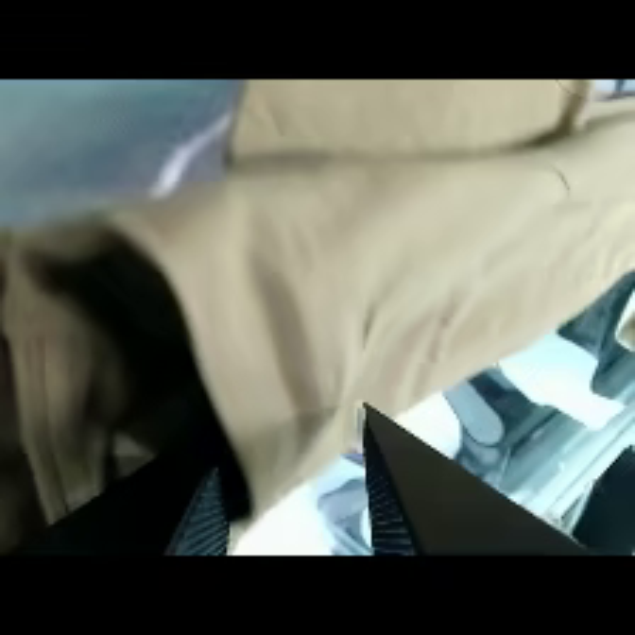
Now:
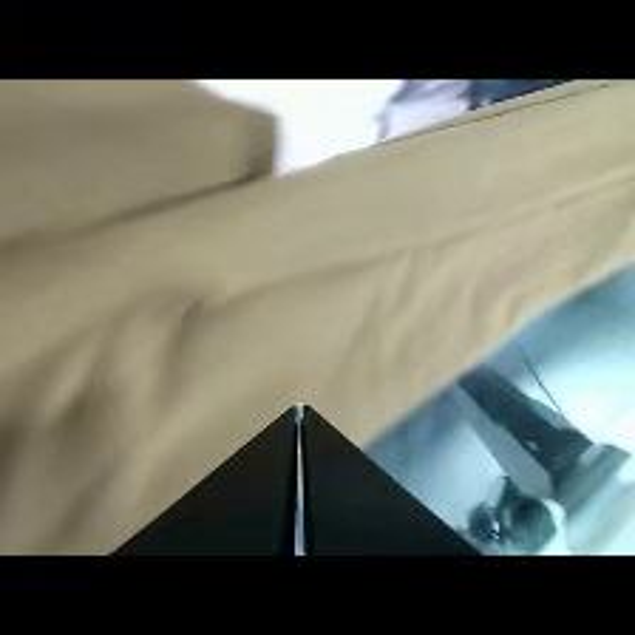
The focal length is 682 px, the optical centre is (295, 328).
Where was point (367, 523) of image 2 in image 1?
on the gripper
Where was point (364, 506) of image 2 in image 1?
on the gripper
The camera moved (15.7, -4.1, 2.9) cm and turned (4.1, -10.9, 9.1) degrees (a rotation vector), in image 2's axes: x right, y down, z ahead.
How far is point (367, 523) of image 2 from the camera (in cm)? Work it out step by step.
Same point in image 1: it moves with the camera, so can't triangulate
Depth ≈ 11.9 cm
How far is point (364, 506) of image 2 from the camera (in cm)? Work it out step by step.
Same point in image 1: it moves with the camera, so can't triangulate
Depth ≈ 12.4 cm
